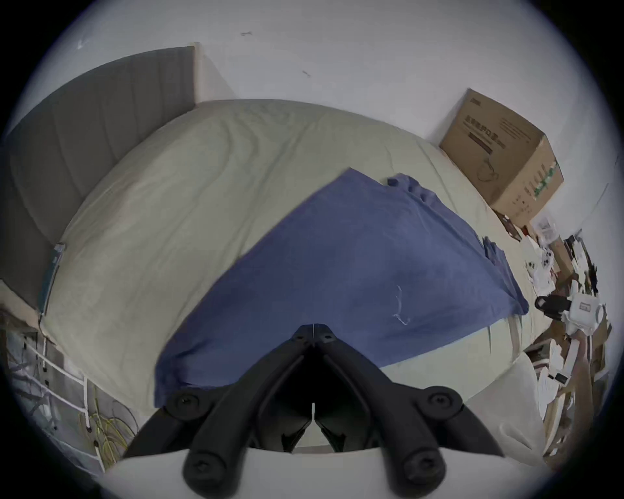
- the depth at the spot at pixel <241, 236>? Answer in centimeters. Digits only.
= 24.5
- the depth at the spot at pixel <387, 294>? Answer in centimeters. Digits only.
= 22.7
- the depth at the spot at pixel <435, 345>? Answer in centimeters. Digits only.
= 19.5
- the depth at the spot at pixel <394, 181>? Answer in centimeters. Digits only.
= 38.3
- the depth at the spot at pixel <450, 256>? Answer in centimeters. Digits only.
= 29.7
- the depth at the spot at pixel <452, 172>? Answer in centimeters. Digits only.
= 63.7
